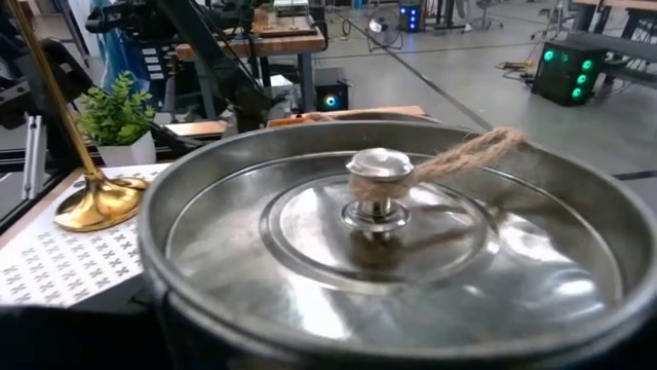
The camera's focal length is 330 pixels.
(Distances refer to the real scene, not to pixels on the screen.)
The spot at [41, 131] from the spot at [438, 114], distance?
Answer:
277.8 centimetres.
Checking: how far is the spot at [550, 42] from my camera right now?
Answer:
298.5 centimetres.
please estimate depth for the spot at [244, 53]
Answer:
172.6 centimetres.
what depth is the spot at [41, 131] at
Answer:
59.1 centimetres.
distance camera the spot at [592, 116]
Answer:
270.5 centimetres.
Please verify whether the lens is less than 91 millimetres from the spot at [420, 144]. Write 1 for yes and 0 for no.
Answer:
0
